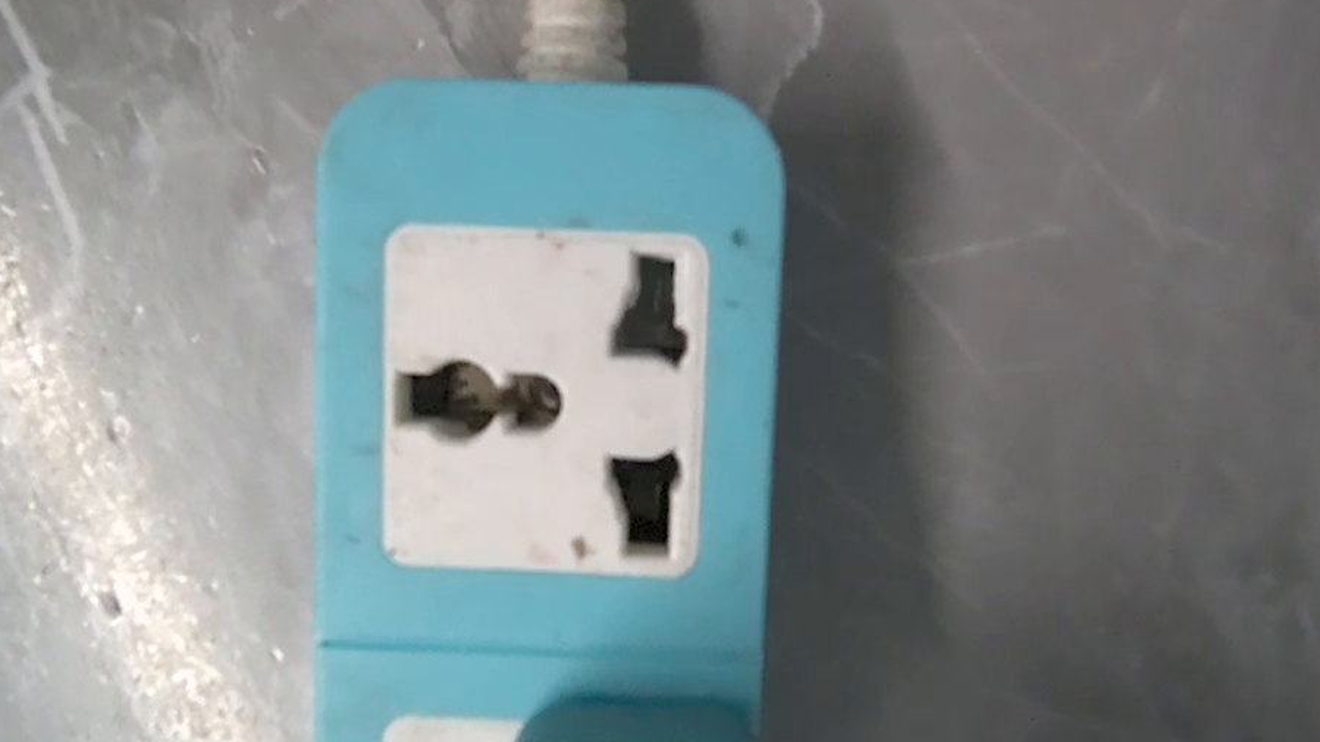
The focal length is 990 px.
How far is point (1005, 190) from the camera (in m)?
0.110
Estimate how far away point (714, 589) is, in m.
0.092
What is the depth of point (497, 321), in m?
0.091
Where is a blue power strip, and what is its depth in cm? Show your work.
Location: (455, 635)
Endpoints: (319, 610), (764, 611)
Span in the image = √((764 − 319)² + (611 − 610)²) = 445 px
Physical span ≈ 4.2 cm
Depth = focal length × physical span / span in the image = 990 × 4.2 / 445 = 9.3 cm
